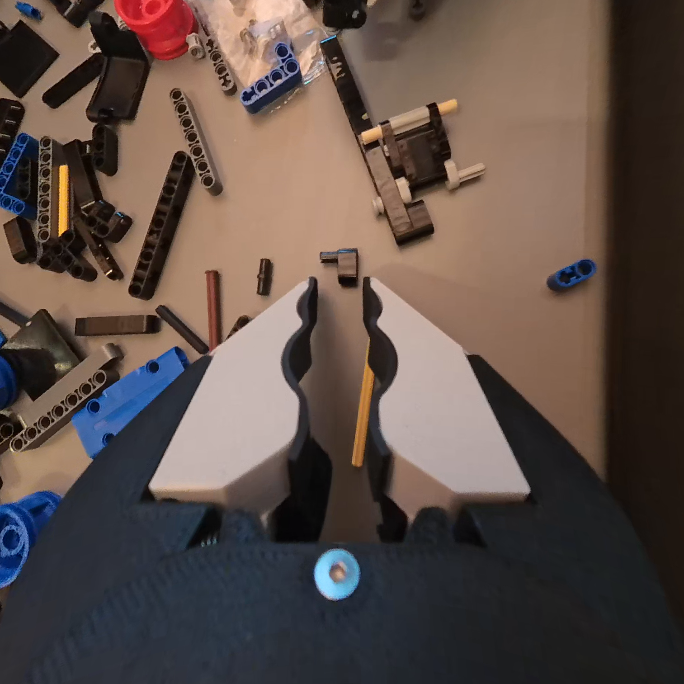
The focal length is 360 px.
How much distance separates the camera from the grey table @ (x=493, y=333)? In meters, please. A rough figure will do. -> 0.15 m, roughly.
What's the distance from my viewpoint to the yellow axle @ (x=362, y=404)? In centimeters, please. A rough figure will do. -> Its depth is about 15 cm.
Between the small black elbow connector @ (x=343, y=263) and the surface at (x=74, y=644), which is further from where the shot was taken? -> It would be the small black elbow connector @ (x=343, y=263).
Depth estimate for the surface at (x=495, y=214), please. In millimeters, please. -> The surface at (x=495, y=214) sits about 150 mm away.
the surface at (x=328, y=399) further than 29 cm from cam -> No.
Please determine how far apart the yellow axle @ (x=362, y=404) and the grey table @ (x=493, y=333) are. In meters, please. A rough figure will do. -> Best guess: 0.06 m.
